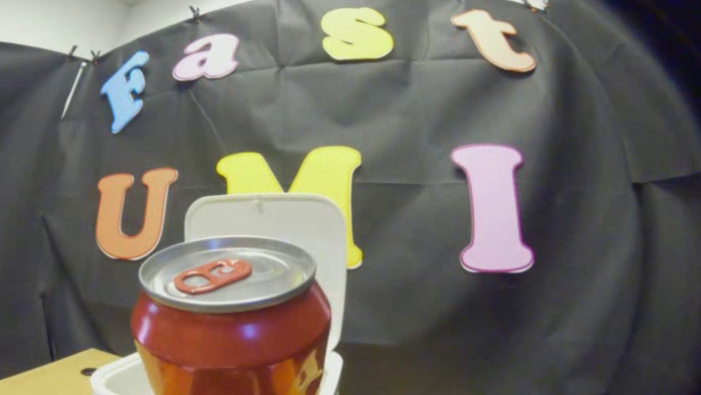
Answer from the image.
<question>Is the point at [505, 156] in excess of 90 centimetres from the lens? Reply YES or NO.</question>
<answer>NO</answer>
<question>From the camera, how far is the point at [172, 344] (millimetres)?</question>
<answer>65</answer>
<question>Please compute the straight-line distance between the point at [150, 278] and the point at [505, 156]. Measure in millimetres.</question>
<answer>728</answer>
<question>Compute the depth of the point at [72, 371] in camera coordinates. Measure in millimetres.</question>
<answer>486</answer>
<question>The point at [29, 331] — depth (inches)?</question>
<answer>23.6</answer>
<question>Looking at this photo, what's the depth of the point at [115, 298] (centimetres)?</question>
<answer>71.3</answer>
